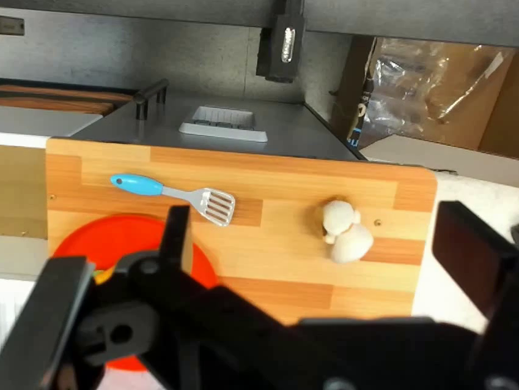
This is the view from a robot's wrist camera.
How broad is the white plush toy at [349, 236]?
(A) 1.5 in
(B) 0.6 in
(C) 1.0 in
A
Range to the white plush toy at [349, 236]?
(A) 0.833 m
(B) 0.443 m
B
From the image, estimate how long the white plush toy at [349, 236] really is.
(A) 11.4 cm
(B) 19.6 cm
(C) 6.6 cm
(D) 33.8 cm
C
